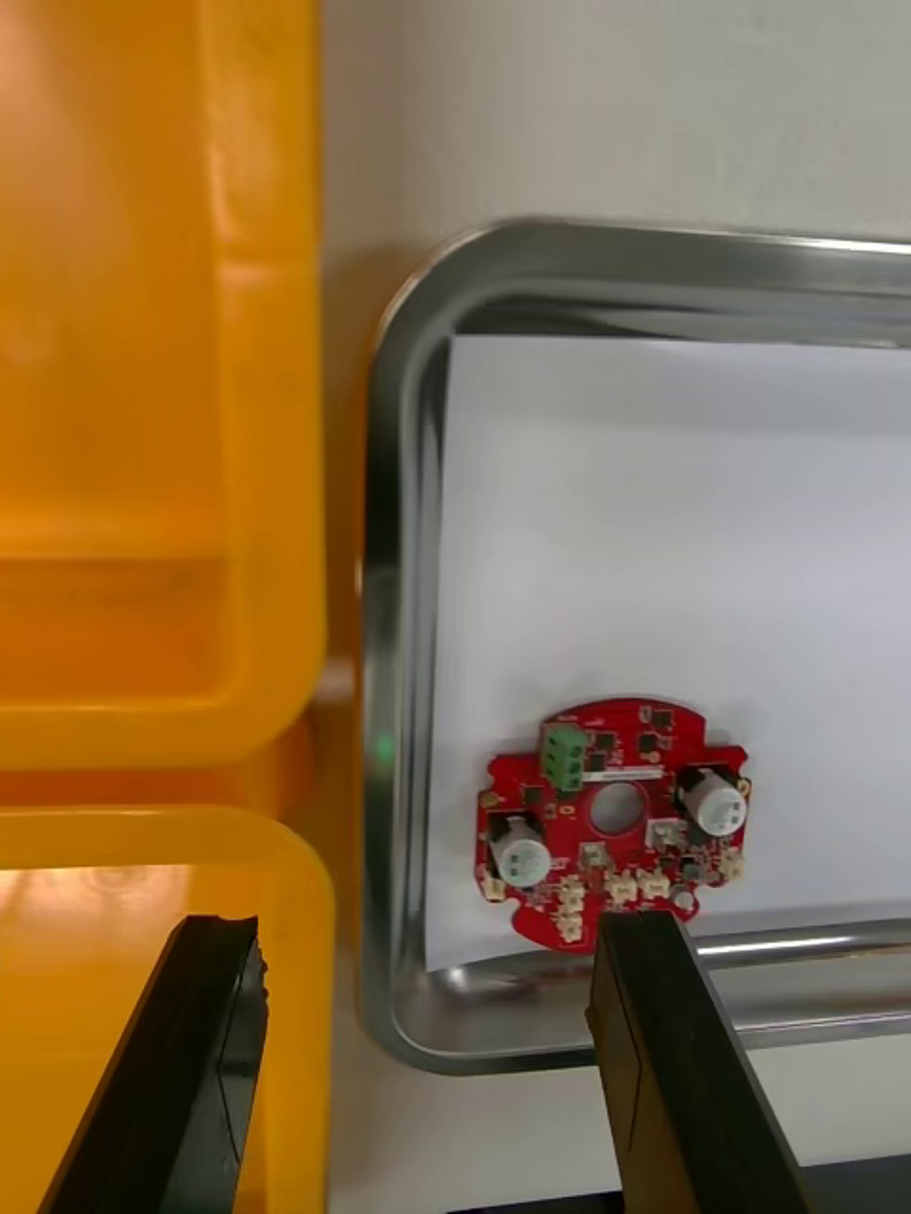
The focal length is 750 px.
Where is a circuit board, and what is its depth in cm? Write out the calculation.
Location: (612, 820)
Edge pixels: (479, 825), (744, 825)
Apparent size = 744 - 479 = 265 px
Actual size ≈ 8.1 cm
Depth = focal length · actual size / apparent size = 750 · 8.1 / 265 = 22.9 cm
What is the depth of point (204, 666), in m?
0.15
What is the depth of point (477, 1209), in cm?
32.4
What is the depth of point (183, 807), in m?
0.15
